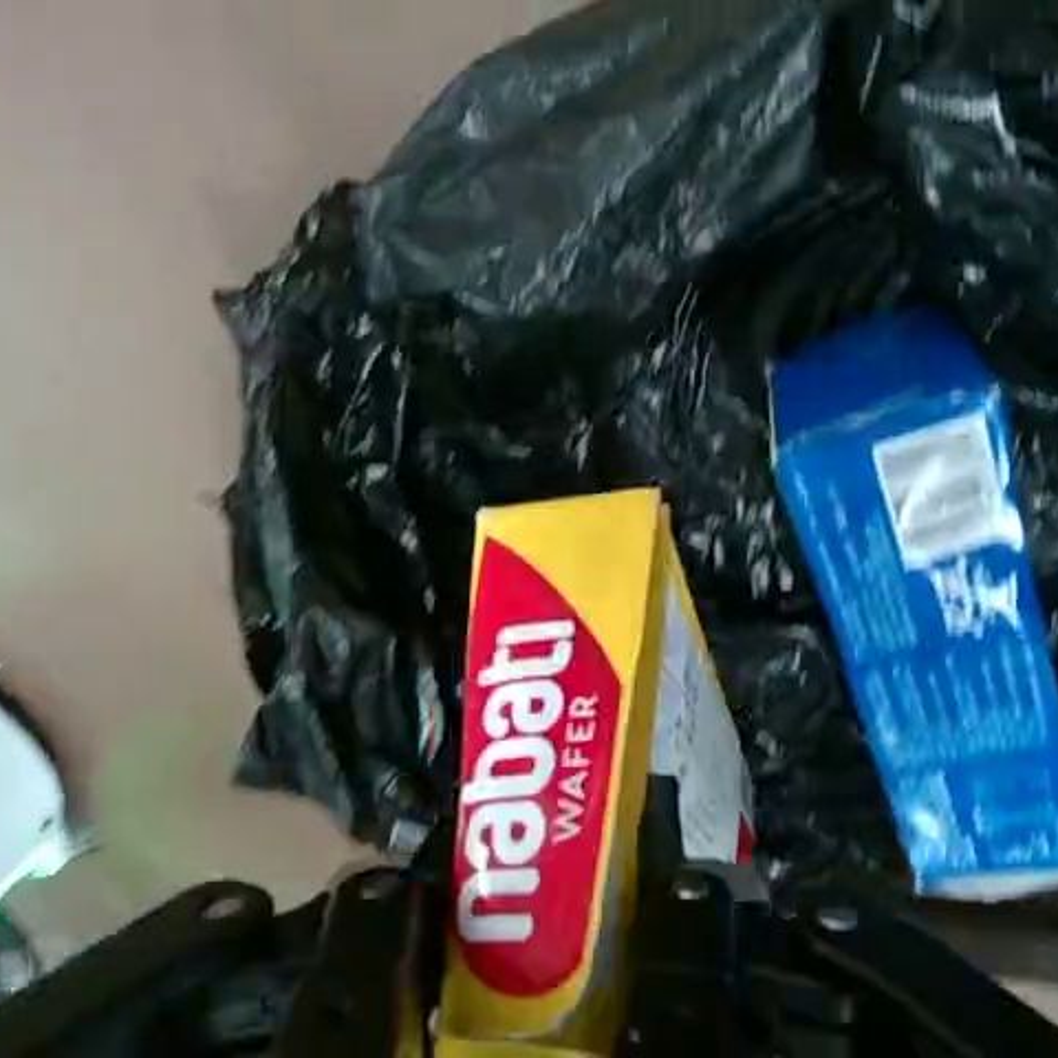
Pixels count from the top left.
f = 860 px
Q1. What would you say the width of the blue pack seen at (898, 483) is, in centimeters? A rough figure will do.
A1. That'd be about 5 cm.

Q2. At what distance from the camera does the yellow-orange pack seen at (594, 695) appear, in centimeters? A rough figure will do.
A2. The camera is 12 cm from the yellow-orange pack seen at (594, 695).

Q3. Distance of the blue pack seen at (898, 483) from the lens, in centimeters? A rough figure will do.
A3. It's roughly 20 cm from the lens.

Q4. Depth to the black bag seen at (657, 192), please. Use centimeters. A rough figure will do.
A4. 19 cm, roughly.

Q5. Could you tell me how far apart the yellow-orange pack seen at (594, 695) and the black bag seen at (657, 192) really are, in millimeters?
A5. They're about 121 mm apart.

